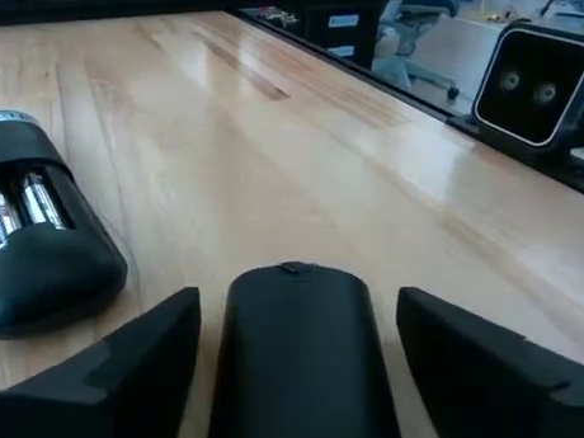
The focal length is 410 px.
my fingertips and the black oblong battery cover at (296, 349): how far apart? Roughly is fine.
0.02 m
